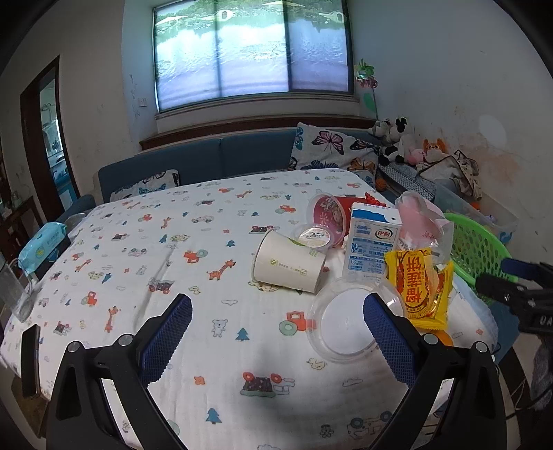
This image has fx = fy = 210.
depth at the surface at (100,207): 60.4 cm
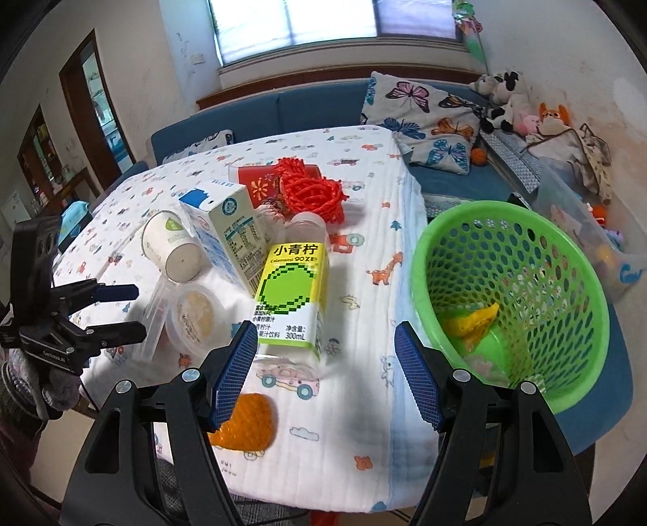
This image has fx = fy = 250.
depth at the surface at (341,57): 142.1 cm
